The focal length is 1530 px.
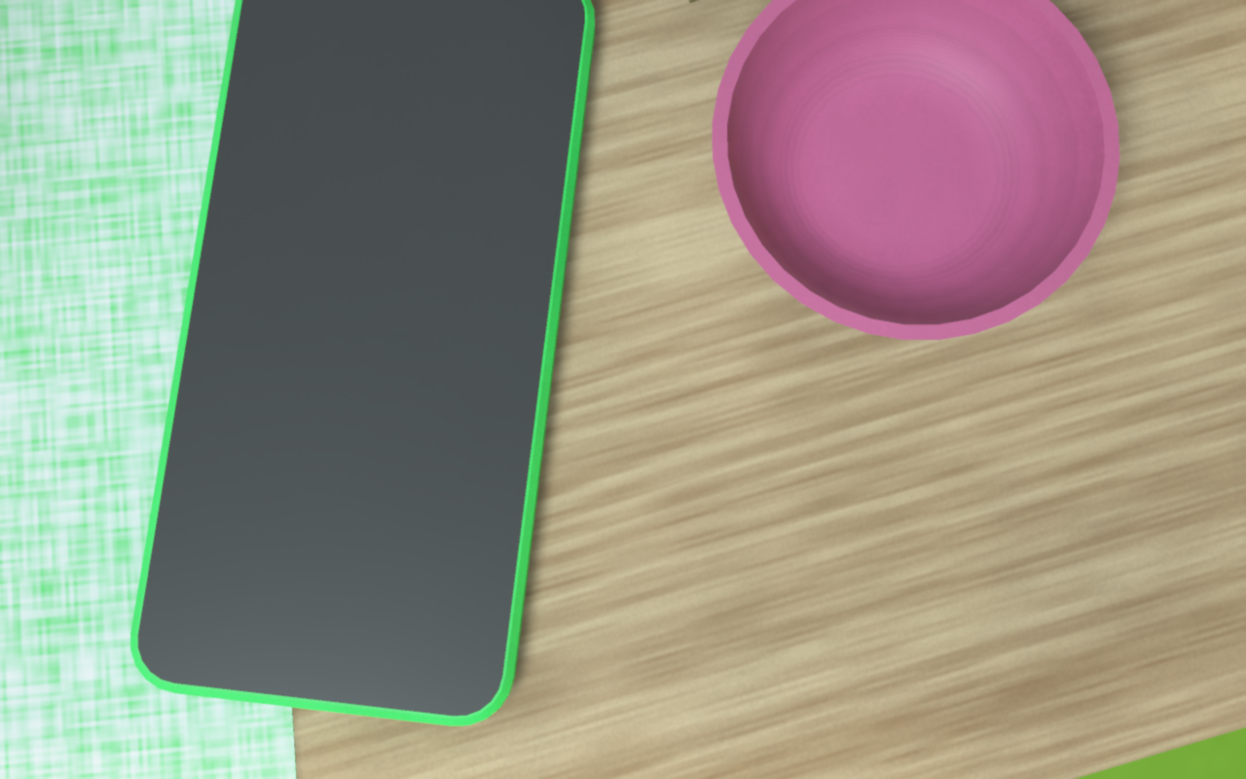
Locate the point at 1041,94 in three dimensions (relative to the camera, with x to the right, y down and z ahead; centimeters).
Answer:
(8.6, -6.1, 31.7)

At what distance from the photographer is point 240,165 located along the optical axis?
317mm

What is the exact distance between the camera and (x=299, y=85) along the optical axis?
12.60 inches

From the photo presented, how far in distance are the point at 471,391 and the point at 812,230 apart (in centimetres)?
7.8

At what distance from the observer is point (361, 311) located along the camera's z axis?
0.31m

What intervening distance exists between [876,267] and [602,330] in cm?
5.9

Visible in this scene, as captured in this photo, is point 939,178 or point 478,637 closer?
point 478,637

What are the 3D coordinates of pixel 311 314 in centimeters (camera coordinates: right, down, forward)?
(-6.4, -1.5, 31.2)

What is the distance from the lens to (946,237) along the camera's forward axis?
320 millimetres

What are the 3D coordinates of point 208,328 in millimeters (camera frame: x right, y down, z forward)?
(-84, -12, 312)

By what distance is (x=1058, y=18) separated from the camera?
1.008ft

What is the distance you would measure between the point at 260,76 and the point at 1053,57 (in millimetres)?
164

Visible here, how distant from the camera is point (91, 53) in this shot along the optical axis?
0.33 metres

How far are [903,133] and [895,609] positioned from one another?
9.9 cm

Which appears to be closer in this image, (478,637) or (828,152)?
(478,637)

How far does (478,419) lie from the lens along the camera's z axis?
1.013 feet

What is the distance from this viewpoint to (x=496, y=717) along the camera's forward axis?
1.010 feet

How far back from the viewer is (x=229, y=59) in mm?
322

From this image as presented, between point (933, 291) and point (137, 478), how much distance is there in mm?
168

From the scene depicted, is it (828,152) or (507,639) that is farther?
(828,152)

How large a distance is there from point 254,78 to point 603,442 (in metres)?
0.10
